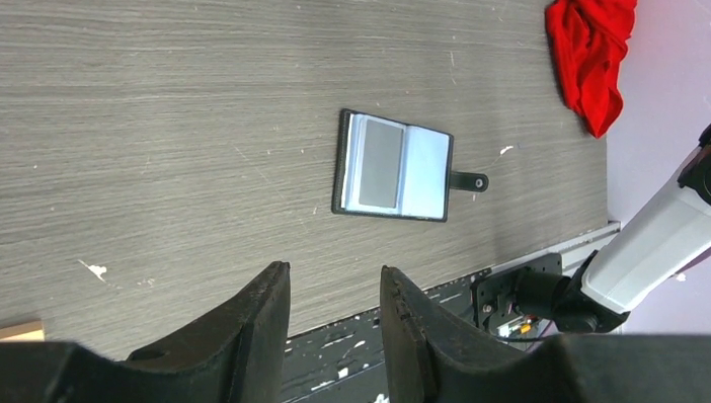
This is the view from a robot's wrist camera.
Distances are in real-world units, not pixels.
What distance is there between pixel <134, 30> and pixel <360, 321>? Tell me briefly.
=> roughly 333 mm
How much extra distance from the camera does pixel <373, 381> have compared with pixel <134, 30>? Tell me briefly.
=> Just about 142 mm.
So is pixel <627, 146> further from the camera than 310 mm, would you say? Yes or no?
=> Yes.
Where along the depth axis is pixel <505, 327>, counting from the camera? Tell me briefly.
=> Approximately 596 mm.
I need the actual distance from pixel <505, 327> to pixel <373, 381>, not the on-screen one. Tell me briefly.
=> Just about 228 mm.
Give me the range from the camera to pixel <460, 167>. Tell me briefly.
=> About 541 mm from the camera.
